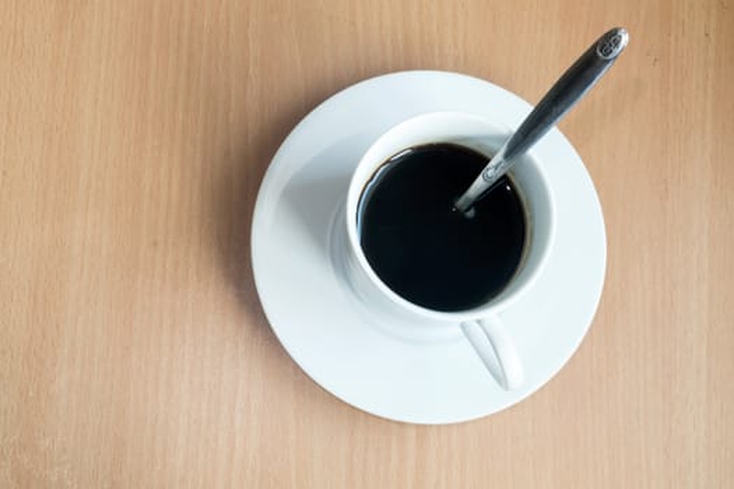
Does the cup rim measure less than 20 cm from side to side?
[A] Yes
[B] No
A
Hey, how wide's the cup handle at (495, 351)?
1.3 cm
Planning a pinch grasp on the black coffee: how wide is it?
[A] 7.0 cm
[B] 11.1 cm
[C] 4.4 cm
A
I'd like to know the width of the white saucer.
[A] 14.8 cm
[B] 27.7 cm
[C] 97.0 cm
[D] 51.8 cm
A
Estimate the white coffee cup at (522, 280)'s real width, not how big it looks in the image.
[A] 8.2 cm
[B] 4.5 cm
A
